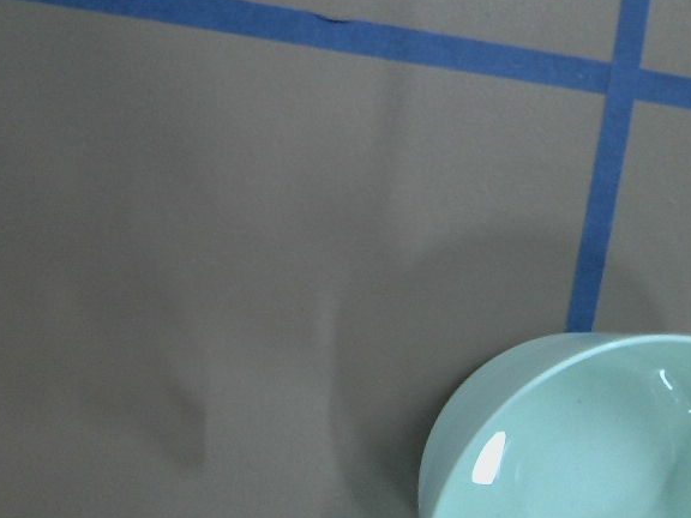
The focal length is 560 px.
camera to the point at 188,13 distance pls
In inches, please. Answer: Estimated at 6.3 in.
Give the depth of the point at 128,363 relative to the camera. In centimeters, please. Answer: Depth: 17.1 cm.
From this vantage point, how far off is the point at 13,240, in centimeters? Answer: Its depth is about 16.2 cm.
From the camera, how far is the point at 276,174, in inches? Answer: Roughly 6.6 in from the viewpoint.
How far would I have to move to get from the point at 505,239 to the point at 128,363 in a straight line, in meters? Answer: roughly 0.125 m
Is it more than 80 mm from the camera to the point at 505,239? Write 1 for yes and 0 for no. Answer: 1
